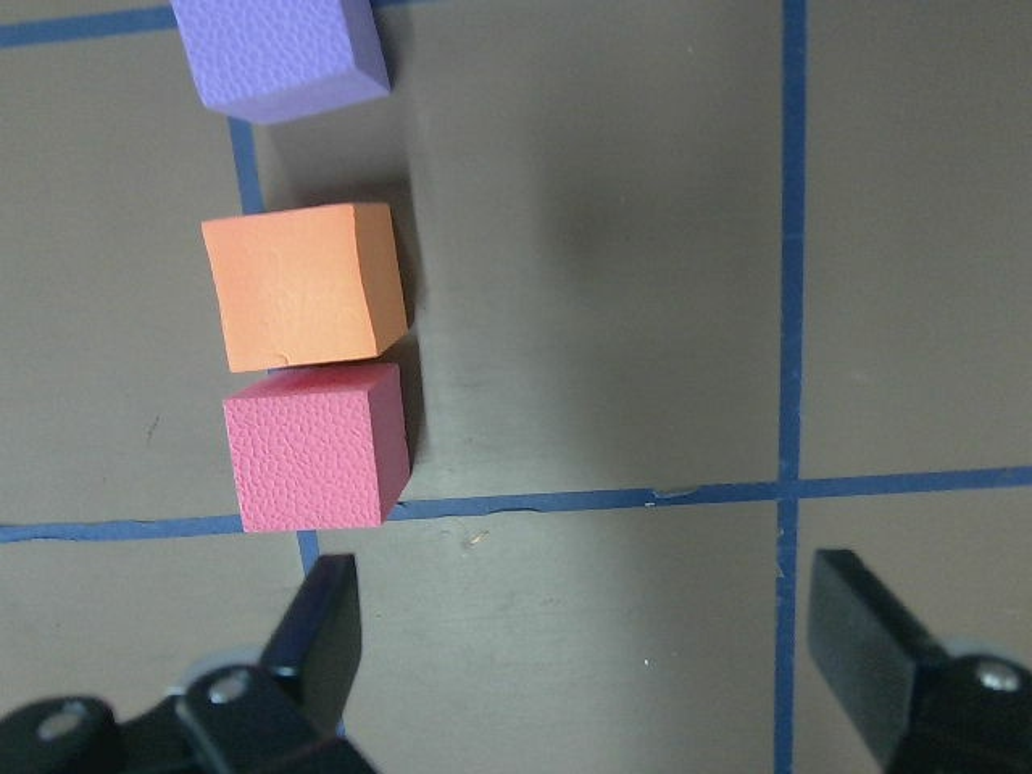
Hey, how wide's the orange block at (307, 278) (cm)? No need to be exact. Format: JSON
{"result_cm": 8}
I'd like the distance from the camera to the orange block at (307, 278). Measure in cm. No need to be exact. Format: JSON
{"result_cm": 29}
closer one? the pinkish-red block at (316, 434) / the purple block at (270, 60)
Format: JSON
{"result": "purple block"}
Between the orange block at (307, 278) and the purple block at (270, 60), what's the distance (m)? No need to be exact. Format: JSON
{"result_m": 0.08}
